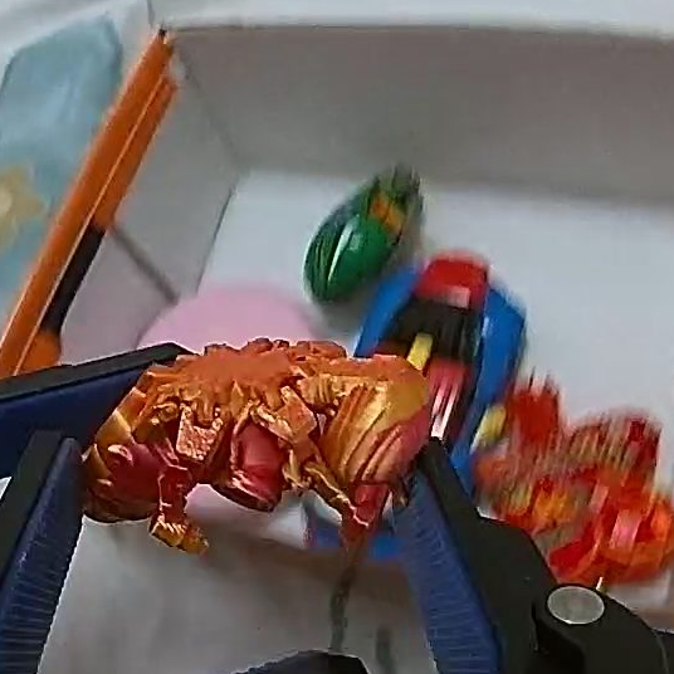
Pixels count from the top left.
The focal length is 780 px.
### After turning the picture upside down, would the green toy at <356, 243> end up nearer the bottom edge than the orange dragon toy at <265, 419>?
yes

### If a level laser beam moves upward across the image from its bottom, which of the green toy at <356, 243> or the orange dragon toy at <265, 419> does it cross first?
the orange dragon toy

